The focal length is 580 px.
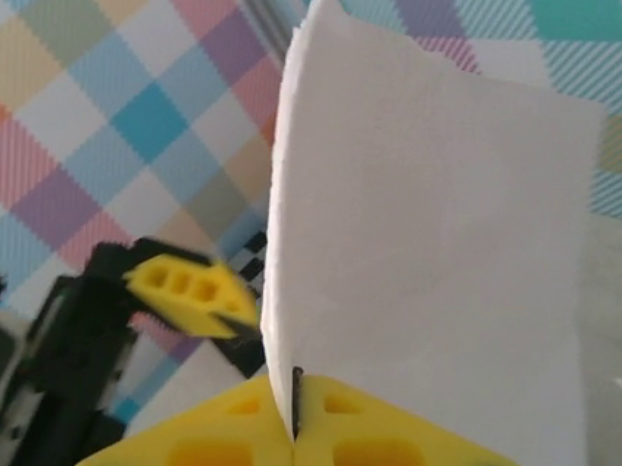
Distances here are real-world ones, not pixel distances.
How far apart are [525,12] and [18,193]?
630 millimetres

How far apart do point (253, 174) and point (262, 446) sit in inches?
34.91

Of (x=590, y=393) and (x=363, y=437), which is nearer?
(x=363, y=437)

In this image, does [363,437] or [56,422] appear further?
[56,422]

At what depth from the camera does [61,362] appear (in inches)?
10.03

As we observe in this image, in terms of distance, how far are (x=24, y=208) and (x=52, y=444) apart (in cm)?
55.7

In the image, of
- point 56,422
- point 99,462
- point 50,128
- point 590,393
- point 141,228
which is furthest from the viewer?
point 141,228

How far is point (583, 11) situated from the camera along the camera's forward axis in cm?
51.3

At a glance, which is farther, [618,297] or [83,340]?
[618,297]

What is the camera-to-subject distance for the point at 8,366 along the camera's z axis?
21.9cm

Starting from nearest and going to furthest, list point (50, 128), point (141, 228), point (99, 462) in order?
point (99, 462) → point (50, 128) → point (141, 228)

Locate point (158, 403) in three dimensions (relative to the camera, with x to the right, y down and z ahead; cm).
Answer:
(-22.5, 24.9, 85.6)

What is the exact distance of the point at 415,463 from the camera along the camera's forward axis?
7.1 centimetres

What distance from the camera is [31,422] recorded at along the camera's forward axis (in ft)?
0.84

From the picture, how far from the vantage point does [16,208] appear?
2.378 feet

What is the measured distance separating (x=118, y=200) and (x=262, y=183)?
0.816 feet

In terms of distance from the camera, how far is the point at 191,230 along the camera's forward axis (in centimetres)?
89.7

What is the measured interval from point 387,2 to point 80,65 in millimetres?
399

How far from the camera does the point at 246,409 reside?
0.08 m

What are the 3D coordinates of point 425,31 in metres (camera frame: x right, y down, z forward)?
(0.136, -0.239, 0.674)

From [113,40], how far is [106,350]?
0.58 meters

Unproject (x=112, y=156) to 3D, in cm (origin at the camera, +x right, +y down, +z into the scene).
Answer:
(-27.6, -10.6, 78.5)

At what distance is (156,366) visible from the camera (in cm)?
93.0
